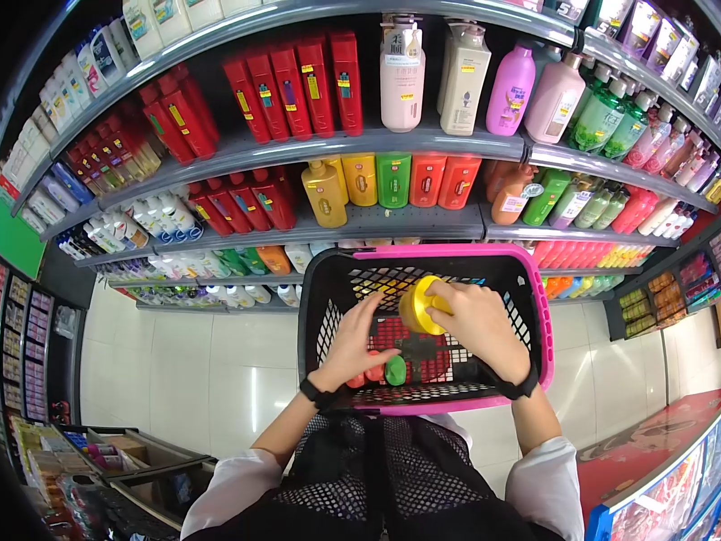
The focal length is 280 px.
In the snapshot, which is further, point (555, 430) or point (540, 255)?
point (540, 255)

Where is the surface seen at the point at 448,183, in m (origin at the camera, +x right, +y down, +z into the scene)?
(0.233, -0.237, 0.692)

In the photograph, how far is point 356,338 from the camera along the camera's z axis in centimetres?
42.6

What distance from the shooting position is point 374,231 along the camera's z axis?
2.720 ft

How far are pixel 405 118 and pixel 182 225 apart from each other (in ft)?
2.494

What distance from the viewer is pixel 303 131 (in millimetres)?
477

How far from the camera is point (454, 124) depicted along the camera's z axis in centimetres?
43.8

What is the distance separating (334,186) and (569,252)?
3.122 feet

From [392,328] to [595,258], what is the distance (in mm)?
975

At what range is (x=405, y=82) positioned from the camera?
372mm

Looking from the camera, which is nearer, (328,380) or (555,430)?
(555,430)

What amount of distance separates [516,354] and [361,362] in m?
0.240

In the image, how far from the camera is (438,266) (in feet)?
2.191

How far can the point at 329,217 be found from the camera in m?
0.740

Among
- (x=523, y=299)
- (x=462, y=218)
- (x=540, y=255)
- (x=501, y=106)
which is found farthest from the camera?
(x=540, y=255)

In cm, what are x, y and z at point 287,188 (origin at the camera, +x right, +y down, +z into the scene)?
(-21.4, -23.5, 75.7)

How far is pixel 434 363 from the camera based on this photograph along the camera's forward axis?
926 mm

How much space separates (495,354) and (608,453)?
1446 millimetres

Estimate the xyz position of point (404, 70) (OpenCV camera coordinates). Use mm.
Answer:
(61, -319, 352)

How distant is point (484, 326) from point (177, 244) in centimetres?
101.8

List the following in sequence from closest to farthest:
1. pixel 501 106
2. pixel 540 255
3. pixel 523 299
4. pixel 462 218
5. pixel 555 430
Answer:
pixel 555 430 < pixel 501 106 < pixel 523 299 < pixel 462 218 < pixel 540 255

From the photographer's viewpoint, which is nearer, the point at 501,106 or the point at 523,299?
the point at 501,106

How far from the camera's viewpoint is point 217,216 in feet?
2.442
